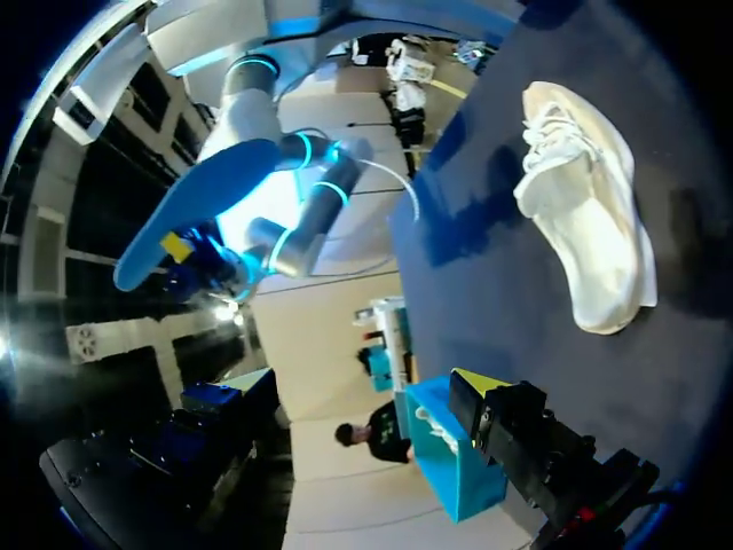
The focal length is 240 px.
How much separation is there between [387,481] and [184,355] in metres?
3.905

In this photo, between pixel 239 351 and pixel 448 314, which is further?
pixel 239 351

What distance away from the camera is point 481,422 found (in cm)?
6.8

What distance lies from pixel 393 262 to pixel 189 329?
13.180 feet

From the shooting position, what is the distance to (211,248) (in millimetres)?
305

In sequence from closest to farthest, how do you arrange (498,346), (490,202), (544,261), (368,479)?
(544,261)
(490,202)
(498,346)
(368,479)

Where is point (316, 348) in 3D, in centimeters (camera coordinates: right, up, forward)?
(-49.3, -70.6, 240.9)

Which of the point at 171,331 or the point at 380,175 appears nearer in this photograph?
the point at 380,175

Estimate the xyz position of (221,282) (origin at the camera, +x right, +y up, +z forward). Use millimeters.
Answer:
(-225, -3, 335)

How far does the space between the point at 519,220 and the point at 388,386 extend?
6.039 ft

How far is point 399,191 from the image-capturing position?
2311mm

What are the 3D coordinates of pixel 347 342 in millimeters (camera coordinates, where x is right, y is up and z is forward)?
(-172, -633, 2443)

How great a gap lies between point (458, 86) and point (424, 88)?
58.1cm

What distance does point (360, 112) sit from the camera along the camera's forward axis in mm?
2345

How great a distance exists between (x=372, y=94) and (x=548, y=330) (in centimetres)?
323.5

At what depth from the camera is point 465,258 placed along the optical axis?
0.524 metres

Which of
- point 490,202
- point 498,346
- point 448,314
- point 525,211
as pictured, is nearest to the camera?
point 525,211

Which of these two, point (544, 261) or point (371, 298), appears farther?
point (371, 298)

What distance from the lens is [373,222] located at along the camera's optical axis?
2318mm

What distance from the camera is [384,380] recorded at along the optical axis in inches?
74.12

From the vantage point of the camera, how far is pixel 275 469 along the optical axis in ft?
12.898

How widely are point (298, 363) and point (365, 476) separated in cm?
145.2

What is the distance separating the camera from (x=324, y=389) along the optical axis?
2.502 meters
